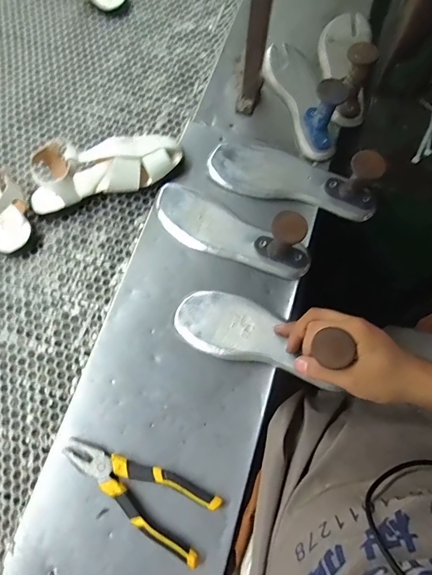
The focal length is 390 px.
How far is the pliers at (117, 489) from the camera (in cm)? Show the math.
Edges: (74, 437), (211, 511)
True span across the view ≈ 18.4 cm
Span in pixels = √((211 − 74)² + (511 − 437)²) = 156 px
Depth = focal length × true span / span in pixels = 390 × 18.4 / 156 = 46.0 cm
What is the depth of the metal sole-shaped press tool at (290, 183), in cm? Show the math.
Edges: (207, 160), (374, 198)
True span across the view ≈ 24.7 cm
Span in pixels = √((374 − 207)² + (198 − 160)²) = 171 px
Depth = focal length × true span / span in pixels = 390 × 24.7 / 171 = 56.3 cm
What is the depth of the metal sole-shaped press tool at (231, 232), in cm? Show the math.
Edges: (156, 200), (305, 275)
True span across the view ≈ 22.7 cm
Span in pixels = √((305 − 156)² + (275 − 200)²) = 167 px
Depth = focal length × true span / span in pixels = 390 × 22.7 / 167 = 53.0 cm
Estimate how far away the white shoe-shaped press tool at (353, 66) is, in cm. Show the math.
Edges: (338, 15), (362, 121)
True span across the view ≈ 18.2 cm
Span in pixels = √((362 − 338)² + (121 − 15)²) = 109 px
Depth = focal length × true span / span in pixels = 390 × 18.2 / 109 = 65.1 cm
